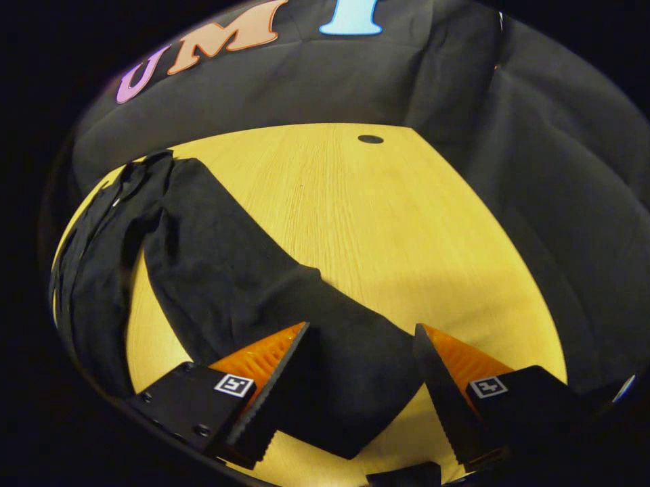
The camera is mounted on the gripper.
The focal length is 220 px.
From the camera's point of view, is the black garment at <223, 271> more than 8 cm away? Yes.
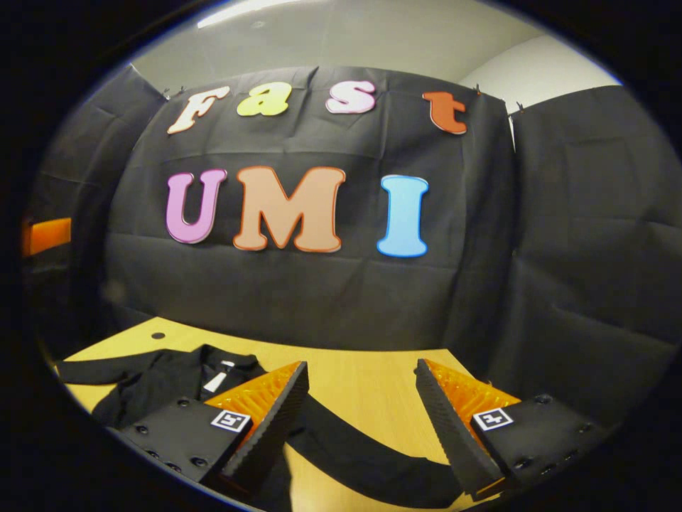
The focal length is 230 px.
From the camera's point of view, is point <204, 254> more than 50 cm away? Yes.
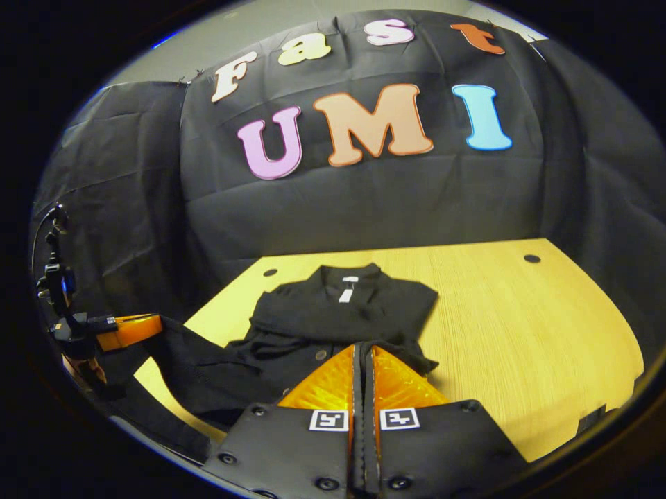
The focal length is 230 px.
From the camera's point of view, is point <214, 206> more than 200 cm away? No.
